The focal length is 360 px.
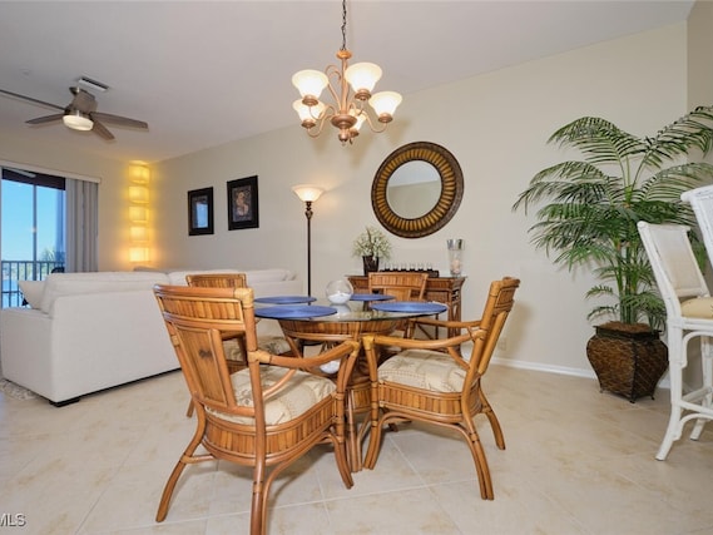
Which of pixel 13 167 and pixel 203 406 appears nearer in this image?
pixel 203 406

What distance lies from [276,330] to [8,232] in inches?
165

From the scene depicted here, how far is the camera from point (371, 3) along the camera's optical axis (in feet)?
7.61

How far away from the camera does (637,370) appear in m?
2.38

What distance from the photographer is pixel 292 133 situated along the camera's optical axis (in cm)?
440

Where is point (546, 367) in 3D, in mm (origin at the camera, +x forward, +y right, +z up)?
(3077, 1592, -843)

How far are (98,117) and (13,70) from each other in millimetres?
710

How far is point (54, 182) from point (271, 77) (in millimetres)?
4113

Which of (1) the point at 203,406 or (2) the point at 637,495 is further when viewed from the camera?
(2) the point at 637,495

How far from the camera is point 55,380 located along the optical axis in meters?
2.16

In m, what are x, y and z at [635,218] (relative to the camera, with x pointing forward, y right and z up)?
(2.28, 1.72, 0.30)

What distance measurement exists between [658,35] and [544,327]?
2.32 metres

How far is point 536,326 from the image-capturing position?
10.2 feet

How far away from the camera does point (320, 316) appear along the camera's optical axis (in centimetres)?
156

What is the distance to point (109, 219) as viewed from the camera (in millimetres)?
5490

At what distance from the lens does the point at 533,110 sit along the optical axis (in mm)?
3108

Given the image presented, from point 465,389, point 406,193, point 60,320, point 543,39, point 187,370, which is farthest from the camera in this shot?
point 406,193

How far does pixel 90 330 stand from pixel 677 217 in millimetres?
3904

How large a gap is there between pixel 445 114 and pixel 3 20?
3.50 metres

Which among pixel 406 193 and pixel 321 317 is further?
pixel 406 193

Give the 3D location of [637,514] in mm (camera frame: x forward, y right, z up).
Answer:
(1358, 1025, -905)

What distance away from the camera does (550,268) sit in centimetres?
305

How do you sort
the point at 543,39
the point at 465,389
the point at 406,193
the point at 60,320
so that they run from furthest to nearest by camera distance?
the point at 406,193
the point at 543,39
the point at 60,320
the point at 465,389
